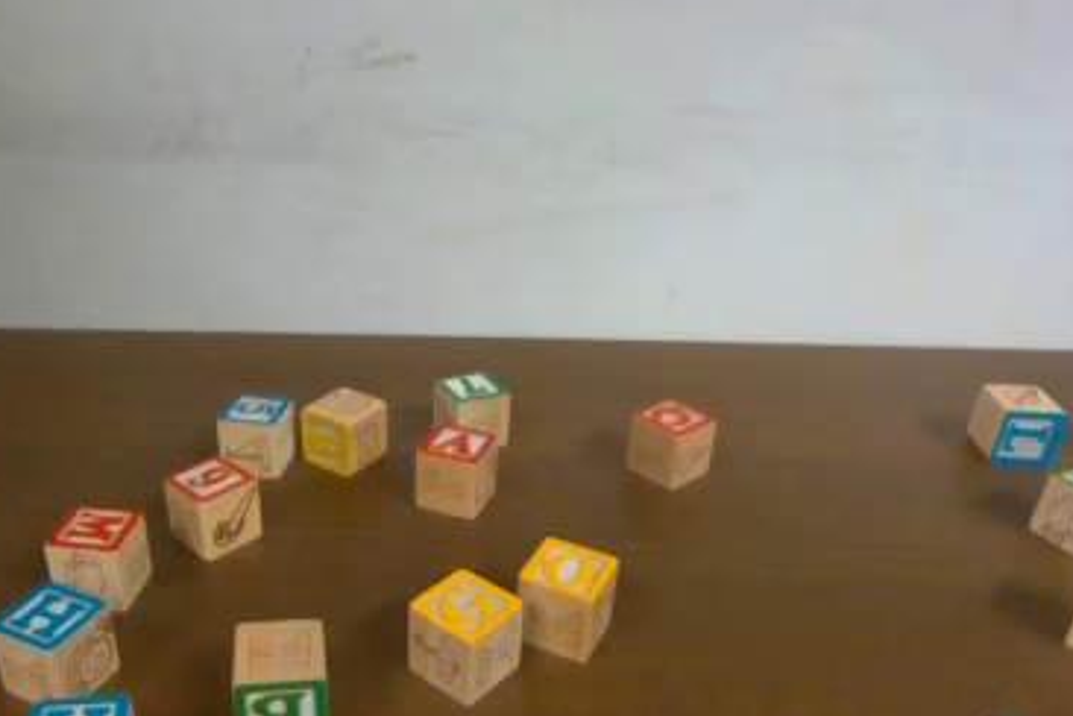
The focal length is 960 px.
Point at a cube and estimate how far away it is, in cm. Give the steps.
Location: (567, 576)
Opposite edges: (546, 651), (581, 548)
Size in pixels = √((581 − 546)² + (651 − 548)²) = 109 px
Physical size ≈ 4.1 cm
Depth = focal length × physical size / size in pixels = 960 × 4.1 / 109 = 36.1 cm
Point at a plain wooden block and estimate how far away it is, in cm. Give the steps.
Location: (215, 520)
Opposite edges: (170, 527), (256, 489)
Size in pixels = √((256 − 170)² + (527 − 489)²) = 94 px
Physical size ≈ 4.0 cm
Depth = focal length × physical size / size in pixels = 960 × 4.0 / 94 = 40.9 cm
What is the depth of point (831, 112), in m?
0.56
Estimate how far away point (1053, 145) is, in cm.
56.6
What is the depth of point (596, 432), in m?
0.51
